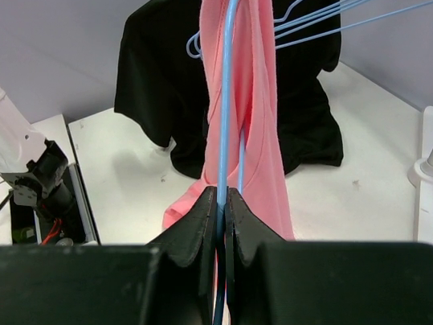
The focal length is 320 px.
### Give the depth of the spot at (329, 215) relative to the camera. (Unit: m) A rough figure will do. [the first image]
about 0.53 m

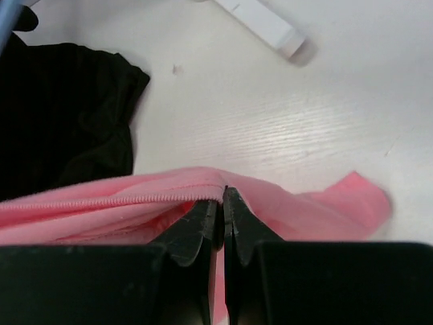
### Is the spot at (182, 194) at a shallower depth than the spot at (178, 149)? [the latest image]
yes

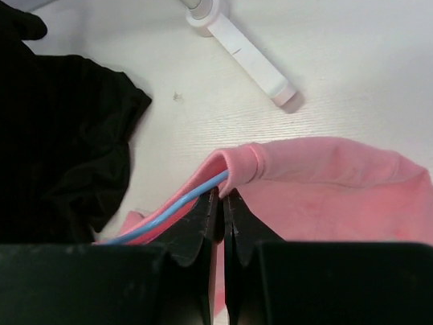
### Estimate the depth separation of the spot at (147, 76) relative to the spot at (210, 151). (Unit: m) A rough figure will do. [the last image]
about 0.07 m

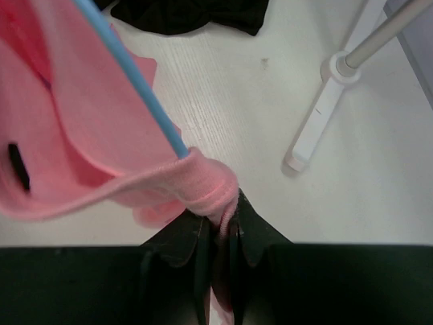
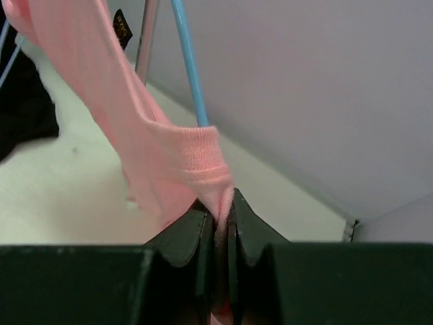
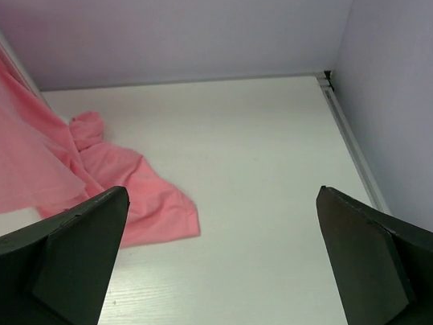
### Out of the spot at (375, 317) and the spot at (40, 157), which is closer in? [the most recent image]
the spot at (375, 317)

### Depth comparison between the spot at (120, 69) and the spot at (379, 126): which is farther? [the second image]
the spot at (120, 69)

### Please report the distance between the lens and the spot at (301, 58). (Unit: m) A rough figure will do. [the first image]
about 0.63 m

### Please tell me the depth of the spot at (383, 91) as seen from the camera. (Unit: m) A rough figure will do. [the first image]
about 0.74 m

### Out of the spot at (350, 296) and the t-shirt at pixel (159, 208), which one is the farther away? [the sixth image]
the t-shirt at pixel (159, 208)

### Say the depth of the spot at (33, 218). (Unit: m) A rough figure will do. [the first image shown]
about 0.57 m

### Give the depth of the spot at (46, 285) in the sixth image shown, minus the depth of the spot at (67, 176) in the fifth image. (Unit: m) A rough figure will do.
-0.54 m

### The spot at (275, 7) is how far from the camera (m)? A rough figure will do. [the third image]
about 0.40 m

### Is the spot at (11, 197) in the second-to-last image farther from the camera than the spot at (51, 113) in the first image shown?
no

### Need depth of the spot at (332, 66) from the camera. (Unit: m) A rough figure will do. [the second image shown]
about 0.31 m

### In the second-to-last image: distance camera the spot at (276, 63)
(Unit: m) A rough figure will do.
about 0.63 m

